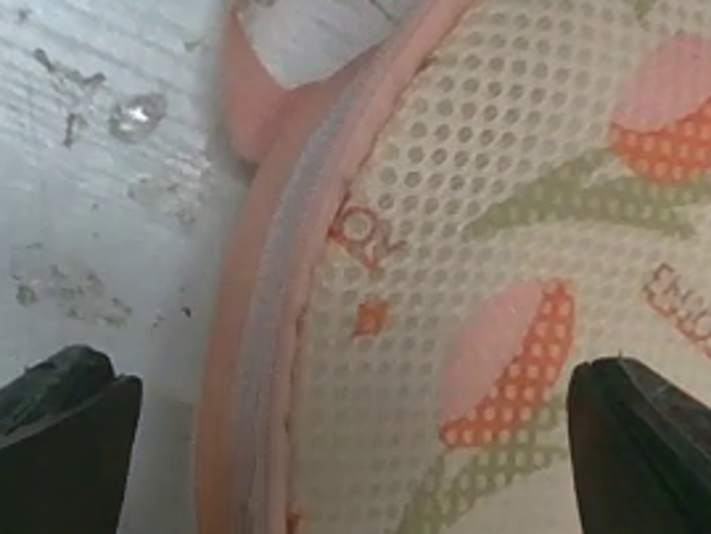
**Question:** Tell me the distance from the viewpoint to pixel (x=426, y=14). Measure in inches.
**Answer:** 6 inches.

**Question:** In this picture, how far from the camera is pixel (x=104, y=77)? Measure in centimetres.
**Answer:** 20 centimetres.

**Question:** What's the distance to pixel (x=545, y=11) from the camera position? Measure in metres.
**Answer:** 0.16 metres.

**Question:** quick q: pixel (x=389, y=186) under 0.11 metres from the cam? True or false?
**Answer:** False.

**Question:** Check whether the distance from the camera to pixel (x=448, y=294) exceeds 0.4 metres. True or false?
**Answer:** False.

